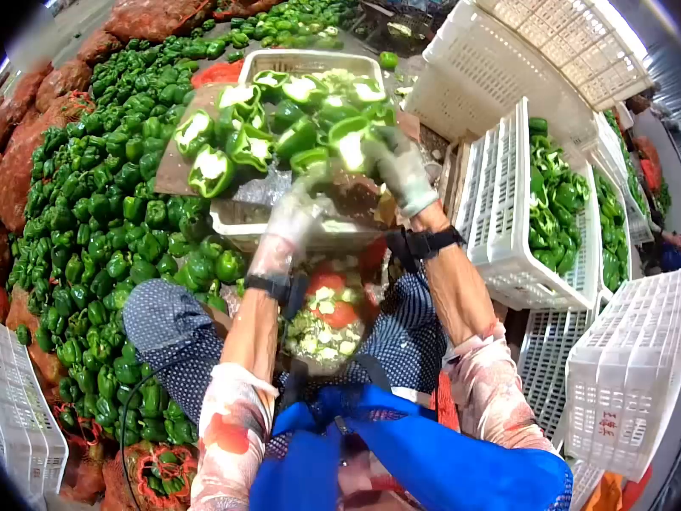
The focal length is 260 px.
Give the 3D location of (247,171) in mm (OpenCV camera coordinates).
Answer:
(-167, -150, 430)

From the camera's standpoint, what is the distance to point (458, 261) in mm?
298

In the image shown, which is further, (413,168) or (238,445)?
(413,168)

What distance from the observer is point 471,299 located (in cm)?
28.9

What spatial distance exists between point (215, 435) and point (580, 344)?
2.245ft

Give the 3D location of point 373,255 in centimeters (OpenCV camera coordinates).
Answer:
(9.1, 0.0, 72.2)

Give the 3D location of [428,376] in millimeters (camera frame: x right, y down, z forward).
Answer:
(160, 221, 425)

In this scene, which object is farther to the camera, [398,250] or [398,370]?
[398,370]

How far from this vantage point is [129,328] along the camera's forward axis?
10.15 inches

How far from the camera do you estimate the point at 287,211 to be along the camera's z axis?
0.351 meters

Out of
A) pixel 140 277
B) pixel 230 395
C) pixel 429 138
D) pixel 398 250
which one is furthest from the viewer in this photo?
pixel 429 138

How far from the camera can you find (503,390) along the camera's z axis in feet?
0.682

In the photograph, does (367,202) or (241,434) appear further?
(367,202)

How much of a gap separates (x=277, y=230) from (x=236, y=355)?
16.9cm

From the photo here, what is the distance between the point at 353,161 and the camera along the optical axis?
0.343 m

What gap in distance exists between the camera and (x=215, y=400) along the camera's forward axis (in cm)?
23.7

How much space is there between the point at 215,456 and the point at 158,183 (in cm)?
47.7

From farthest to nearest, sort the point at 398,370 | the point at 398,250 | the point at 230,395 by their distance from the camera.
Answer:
1. the point at 398,370
2. the point at 398,250
3. the point at 230,395

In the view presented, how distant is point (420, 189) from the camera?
29.8 centimetres

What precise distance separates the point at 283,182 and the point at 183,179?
20.1 centimetres

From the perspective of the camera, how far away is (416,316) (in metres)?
0.484

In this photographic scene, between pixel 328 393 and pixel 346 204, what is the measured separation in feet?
1.031

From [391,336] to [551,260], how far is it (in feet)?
1.476
